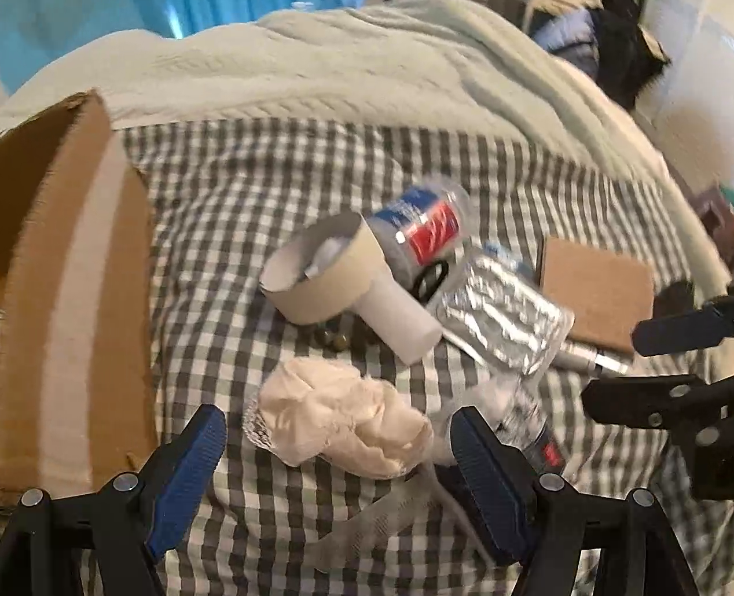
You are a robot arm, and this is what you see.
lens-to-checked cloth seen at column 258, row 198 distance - 0.28 metres
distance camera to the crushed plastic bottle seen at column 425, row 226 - 0.24 metres
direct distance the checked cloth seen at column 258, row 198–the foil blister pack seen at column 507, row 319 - 0.22 metres
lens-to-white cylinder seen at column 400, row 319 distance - 0.21 metres
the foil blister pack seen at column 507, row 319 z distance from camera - 0.23 metres
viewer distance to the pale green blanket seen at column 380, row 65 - 0.41 metres
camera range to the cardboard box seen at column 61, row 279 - 0.12 metres
